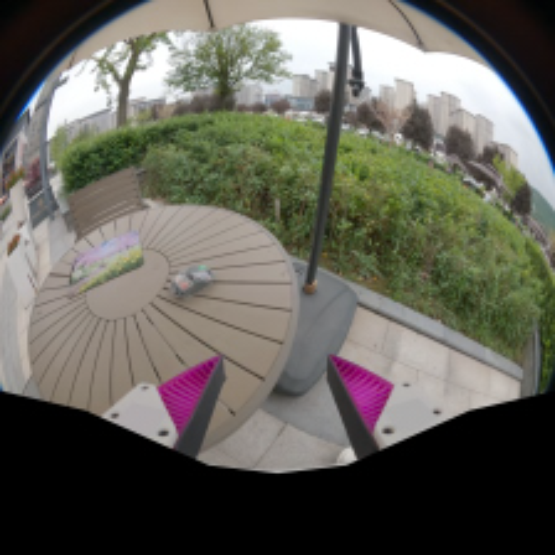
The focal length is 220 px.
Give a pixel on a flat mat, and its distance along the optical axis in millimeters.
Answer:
[105, 261], 476 millimeters

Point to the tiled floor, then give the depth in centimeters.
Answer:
(422,348), 130.8 centimeters

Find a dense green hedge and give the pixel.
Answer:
(372, 199)

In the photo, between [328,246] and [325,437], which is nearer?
[325,437]

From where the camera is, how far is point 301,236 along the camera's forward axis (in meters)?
1.82

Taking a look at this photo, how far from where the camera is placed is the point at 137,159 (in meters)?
2.73

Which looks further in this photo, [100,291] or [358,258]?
[358,258]

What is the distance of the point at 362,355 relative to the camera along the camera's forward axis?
1276 millimetres

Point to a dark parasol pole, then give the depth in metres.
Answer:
(330,174), 0.830 metres

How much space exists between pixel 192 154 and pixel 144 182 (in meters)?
1.00

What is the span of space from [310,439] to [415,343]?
103.6 centimetres

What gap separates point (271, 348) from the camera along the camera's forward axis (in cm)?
36.1

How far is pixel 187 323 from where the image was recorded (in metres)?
0.38

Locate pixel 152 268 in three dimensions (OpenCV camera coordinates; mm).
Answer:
(-315, -20, 480)

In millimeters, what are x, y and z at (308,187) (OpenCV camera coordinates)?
(250, -733, 1660)

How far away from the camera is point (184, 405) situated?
89mm

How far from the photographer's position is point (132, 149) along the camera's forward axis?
8.301ft

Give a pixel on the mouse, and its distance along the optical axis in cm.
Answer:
[189, 281], 42.6 cm

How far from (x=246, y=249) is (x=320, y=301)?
0.98m

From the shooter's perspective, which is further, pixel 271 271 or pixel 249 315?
pixel 271 271

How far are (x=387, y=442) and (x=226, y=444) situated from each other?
1.18m

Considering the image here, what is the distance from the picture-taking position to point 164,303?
0.41 m
